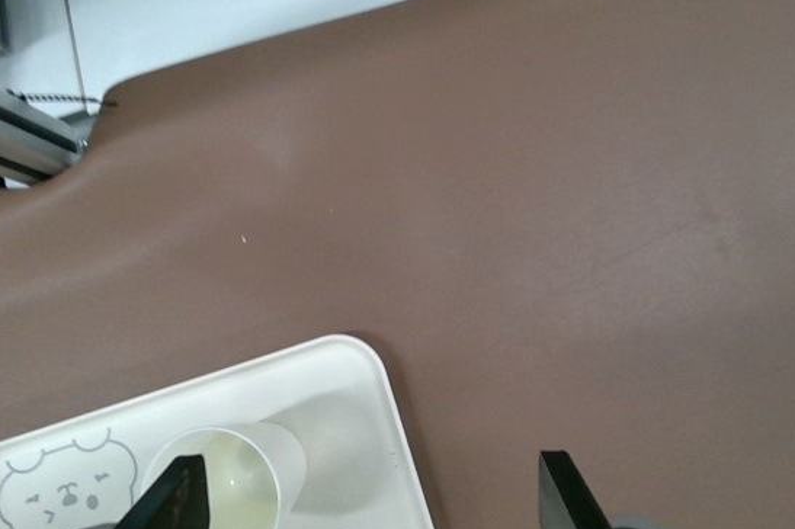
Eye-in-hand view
From the camera's view, which side of the gripper is the cup at (247, 509) not on, left or right?
Answer:
right
With 12 o'clock as straight ahead, which is closer to the direction of the cup at (247, 509) for a viewer in front of the camera looking back at it: 9 o'clock or 3 o'clock?
Answer:
3 o'clock
